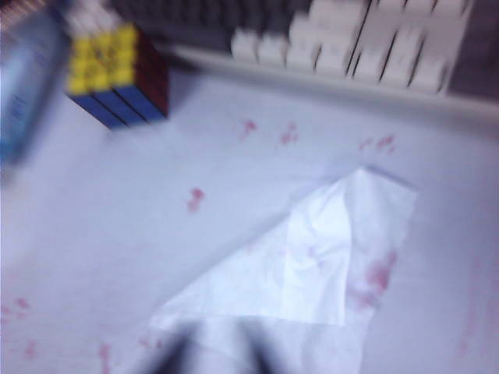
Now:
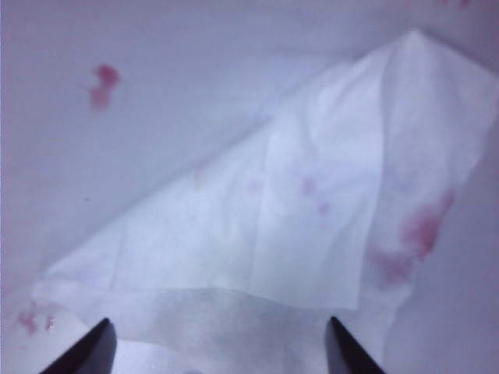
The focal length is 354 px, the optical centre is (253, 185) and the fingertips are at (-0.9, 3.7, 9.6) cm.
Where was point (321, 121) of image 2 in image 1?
[316, 216]
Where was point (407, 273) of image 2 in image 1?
[373, 302]
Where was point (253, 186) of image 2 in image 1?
[280, 252]
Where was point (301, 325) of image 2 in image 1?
[312, 336]
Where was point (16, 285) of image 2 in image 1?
[138, 319]
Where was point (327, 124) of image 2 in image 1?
[319, 217]
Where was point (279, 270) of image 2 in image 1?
[297, 303]
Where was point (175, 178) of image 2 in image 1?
[235, 249]
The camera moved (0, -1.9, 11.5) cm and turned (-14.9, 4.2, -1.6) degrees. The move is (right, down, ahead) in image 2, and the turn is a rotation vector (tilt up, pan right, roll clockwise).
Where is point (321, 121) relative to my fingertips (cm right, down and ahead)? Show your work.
In image 1: (316, 216)
Lens distortion: small
Without the rotation = (316, 216) rotated by (14.9, -4.2, 1.6) degrees = (290, 125)
Parallax in x = 290 − 321 = -31 px
Pixels from centre = 290 − 253 = 37 px
Depth = (focal length × move right − pixels from centre × move ahead) ÷ parallax = (354 × 0 − 37 × 11.5) ÷ (-31) = (0 − 425.5) ÷ (-31) = -425.5 ÷ (-31) = 13.7 cm
Right of the camera = (x − centre x) × depth ÷ focal length = (321 − 253) × 13.7 ÷ 354 = 2.6 cm
Down from the camera = (y − centre y) × depth ÷ focal length = (121 − 185) × 13.7 ÷ 354 = -2.5 cm
Offset = (right, down, depth) − fingertips = (2.6, -2.5, 13.7) − (-0.9, 3.7, 9.6) = (3.5, -6.2, 4.1) cm
Between the fingers? no
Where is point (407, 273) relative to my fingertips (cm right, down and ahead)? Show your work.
In image 1: (373, 302)
Lens distortion: small
Without the rotation = (373, 302) rotated by (14.9, -4.2, 1.6) degrees = (338, 207)
Parallax in x = 338 − 407 = -69 px
Pixels from centre = 338 − 253 = 85 px
Depth = (focal length × move right − pixels from centre × move ahead) ÷ parallax = (354 × 0 − 85 × 11.5) ÷ (-69) = (0 − 977.5) ÷ (-69) = -977.5 ÷ (-69) = 14.2 cm
Right of the camera = (x − centre x) × depth ÷ focal length = (407 − 253) × 14.2 ÷ 354 = 6.2 cm
Down from the camera = (y − centre y) × depth ÷ focal length = (273 − 185) × 14.2 ÷ 354 = 3.5 cm
Offset = (right, down, depth) − fingertips = (6.2, 3.5, 14.2) − (-0.9, 3.7, 9.6) = (7.1, -0.2, 4.6) cm
Between the fingers? no
